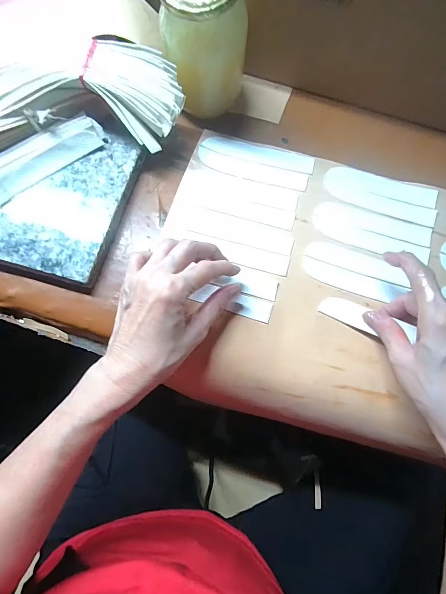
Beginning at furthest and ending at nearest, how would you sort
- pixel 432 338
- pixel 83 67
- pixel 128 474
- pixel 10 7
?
pixel 128 474, pixel 10 7, pixel 83 67, pixel 432 338

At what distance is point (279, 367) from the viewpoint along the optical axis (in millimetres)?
309

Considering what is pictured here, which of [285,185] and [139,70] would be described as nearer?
[139,70]

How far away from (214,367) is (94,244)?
0.543ft

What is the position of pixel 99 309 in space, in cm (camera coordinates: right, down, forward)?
(-12.0, 1.3, 32.1)

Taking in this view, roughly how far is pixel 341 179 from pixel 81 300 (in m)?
0.299

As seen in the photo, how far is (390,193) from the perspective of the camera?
355 mm

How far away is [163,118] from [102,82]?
6.1 centimetres

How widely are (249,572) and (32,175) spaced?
0.449 metres

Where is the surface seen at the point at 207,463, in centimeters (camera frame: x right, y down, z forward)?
(-2.3, 25.0, 49.3)

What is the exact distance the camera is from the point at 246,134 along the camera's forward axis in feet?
1.239

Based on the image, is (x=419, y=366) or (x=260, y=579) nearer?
(x=419, y=366)

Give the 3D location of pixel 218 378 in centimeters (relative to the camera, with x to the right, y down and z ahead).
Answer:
(-0.4, 7.8, 31.5)

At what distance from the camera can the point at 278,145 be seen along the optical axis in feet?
1.235

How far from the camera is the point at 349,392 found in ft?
0.986

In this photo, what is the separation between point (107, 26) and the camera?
12.76 inches

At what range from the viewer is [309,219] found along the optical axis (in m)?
0.348

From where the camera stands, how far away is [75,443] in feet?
0.800

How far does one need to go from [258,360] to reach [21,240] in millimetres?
256

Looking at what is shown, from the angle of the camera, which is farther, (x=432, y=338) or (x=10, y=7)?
(x=10, y=7)

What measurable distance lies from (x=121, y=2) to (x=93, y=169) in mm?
159

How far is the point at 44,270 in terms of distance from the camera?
0.314 meters

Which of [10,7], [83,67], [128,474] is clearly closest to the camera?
[83,67]
